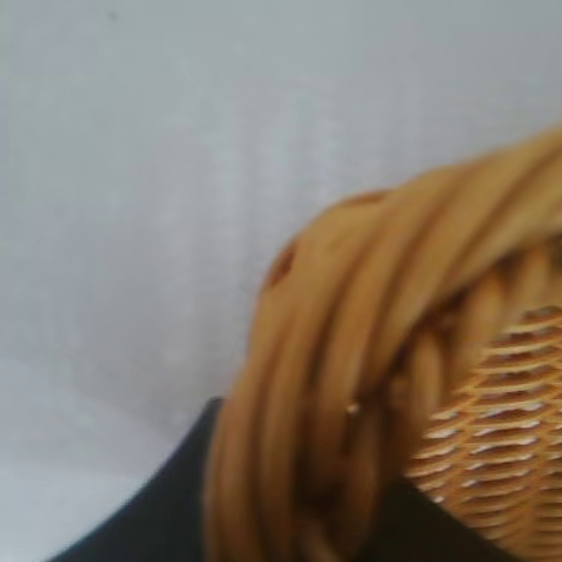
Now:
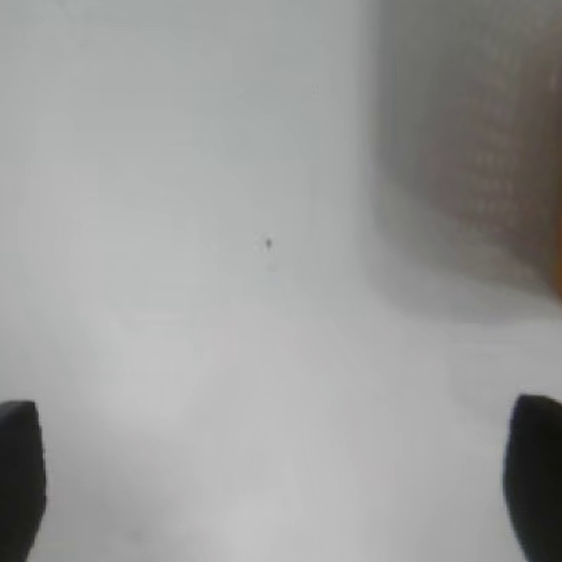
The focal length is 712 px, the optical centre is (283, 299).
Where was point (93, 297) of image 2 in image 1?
out of view
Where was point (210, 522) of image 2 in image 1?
out of view
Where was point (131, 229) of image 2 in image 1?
out of view
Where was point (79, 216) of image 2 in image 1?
out of view
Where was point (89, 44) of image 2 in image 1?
out of view
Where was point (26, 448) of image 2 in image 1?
on the gripper
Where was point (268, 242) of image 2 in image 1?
out of view
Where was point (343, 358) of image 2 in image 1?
out of view
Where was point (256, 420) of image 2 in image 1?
out of view
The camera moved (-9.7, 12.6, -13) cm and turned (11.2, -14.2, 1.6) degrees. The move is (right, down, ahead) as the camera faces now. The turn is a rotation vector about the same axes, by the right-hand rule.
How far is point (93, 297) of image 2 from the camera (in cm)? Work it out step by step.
Match in image 1: out of view, so can't triangulate
Depth by eye: about 32.2 cm
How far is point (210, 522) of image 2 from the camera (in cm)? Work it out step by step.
Match in image 1: out of view, so can't triangulate
Depth by eye: about 34.9 cm
